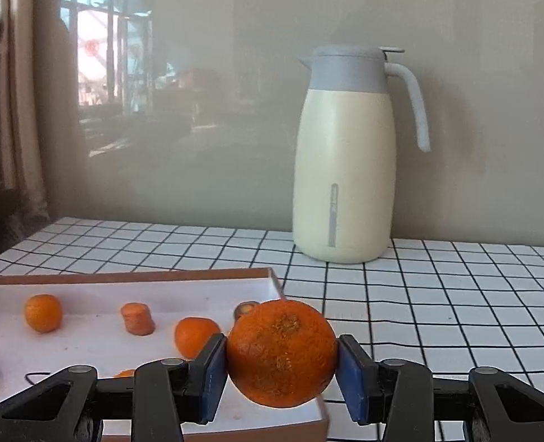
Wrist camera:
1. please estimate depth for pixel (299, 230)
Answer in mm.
Its depth is about 547 mm.
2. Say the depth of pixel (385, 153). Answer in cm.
Its depth is about 49.8 cm.
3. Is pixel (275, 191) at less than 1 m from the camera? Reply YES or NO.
YES
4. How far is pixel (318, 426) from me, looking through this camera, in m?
The camera is 0.212 m from pixel (318, 426).
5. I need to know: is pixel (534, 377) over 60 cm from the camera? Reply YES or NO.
NO
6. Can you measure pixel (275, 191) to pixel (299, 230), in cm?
About 13.0 cm, straight-line.
